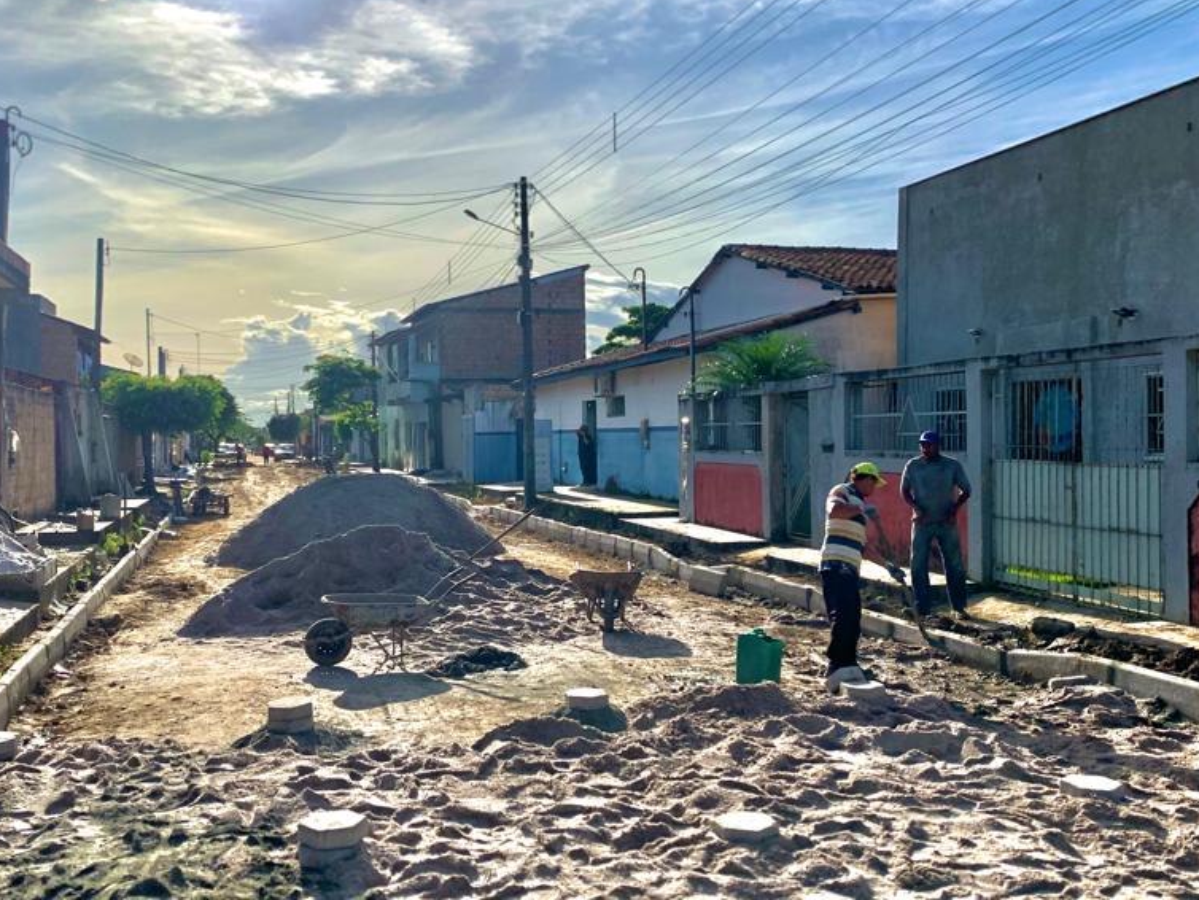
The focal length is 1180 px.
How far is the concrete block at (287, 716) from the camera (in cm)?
714.5
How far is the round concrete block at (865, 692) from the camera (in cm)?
763.7
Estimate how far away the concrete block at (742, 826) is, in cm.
521.1
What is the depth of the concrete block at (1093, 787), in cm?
575.4
